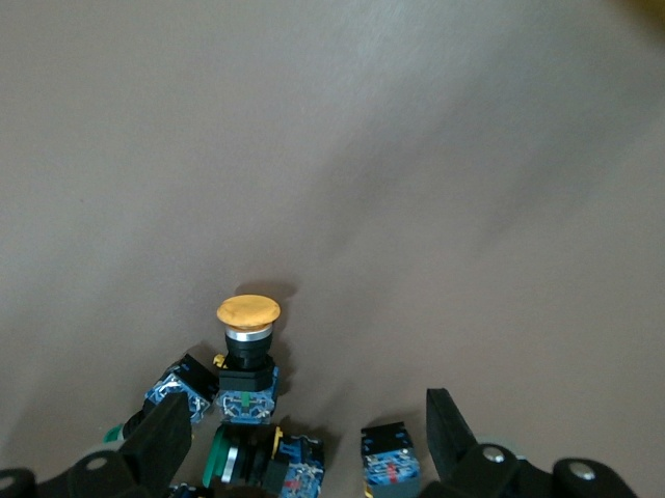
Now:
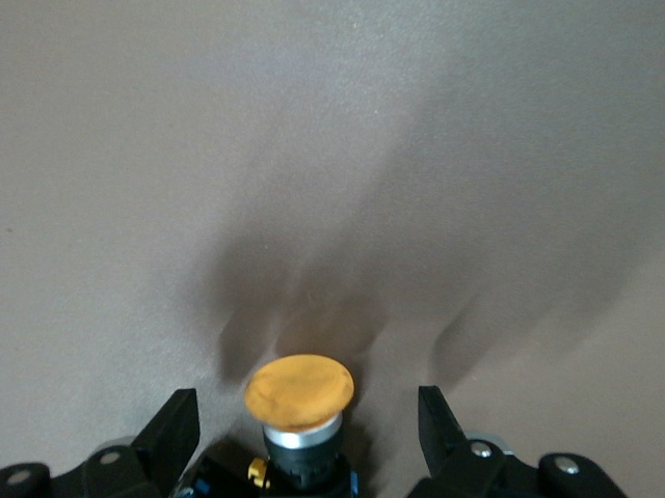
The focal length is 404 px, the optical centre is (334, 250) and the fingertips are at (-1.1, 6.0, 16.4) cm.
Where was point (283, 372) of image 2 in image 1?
[240, 301]
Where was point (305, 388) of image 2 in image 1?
[252, 309]
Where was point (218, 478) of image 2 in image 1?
[194, 367]
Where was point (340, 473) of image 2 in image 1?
[267, 364]
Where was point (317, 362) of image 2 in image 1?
[260, 299]
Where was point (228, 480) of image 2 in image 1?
[200, 369]
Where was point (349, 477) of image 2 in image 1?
[273, 368]
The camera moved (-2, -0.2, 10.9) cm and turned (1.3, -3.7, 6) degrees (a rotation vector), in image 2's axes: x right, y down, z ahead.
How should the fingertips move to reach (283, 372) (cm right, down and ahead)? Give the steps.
Match in image 1: (240, 301)
Lens distortion: small
Without the rotation = (240, 301) rotated by (-1.3, 3.7, -6) degrees = (273, 318)
Parallax in y = 318 − 372 = -54 px
Pixels from centre = 318 − 250 = 68 px
Depth = (focal length × move down − pixels from centre × move ahead) ÷ parallax = (404 × (-0.2) − 68 × 10.9) ÷ (-54) = (-80.8 − 741.2) ÷ (-54) = -822 ÷ (-54) = 15.2 cm
Right of the camera = (x − centre x) × depth ÷ focal length = (283 − 334) × 15.2 ÷ 404 = -1.9 cm
Down from the camera = (y − centre y) × depth ÷ focal length = (372 − 250) × 15.2 ÷ 404 = 4.6 cm
From the fingertips = (right, down, depth) − fingertips = (-1.9, 4.6, 15.2) − (-1.1, 6.0, 16.4) = (-0.8, -1.4, -1.2) cm
Between the fingers? maybe
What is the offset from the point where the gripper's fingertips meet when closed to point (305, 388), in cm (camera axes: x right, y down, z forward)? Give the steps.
Match in image 1: (252, 309)
Lens distortion: small
Without the rotation = (252, 309) rotated by (-1.3, 3.7, -6) degrees = (286, 325)
Parallax in y = 325 − 388 = -63 px
Pixels from centre = 325 − 250 = 75 px
Depth = (focal length × move down − pixels from centre × move ahead) ÷ parallax = (404 × (-0.2) − 75 × 10.9) ÷ (-63) = (-80.8 − 817.5) ÷ (-63) = -898.3 ÷ (-63) = 14.3 cm
Right of the camera = (x − centre x) × depth ÷ focal length = (305 − 334) × 14.3 ÷ 404 = -1.0 cm
Down from the camera = (y − centre y) × depth ÷ focal length = (388 − 250) × 14.3 ÷ 404 = 4.9 cm
From the fingertips = (right, down, depth) − fingertips = (-1.0, 4.9, 14.3) − (-1.1, 6.0, 16.4) = (0.1, -1.1, -2.1) cm
Between the fingers? maybe
